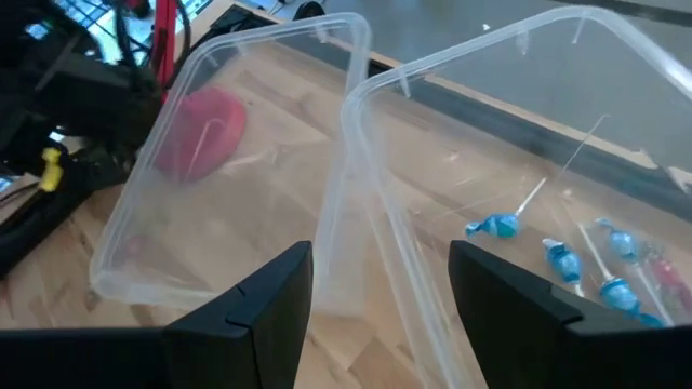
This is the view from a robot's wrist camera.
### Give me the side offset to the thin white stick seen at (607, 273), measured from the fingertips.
right 7.6 inches

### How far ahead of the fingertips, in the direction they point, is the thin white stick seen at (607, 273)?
roughly 5.7 inches

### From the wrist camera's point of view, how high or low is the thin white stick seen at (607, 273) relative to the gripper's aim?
down 4.0 inches

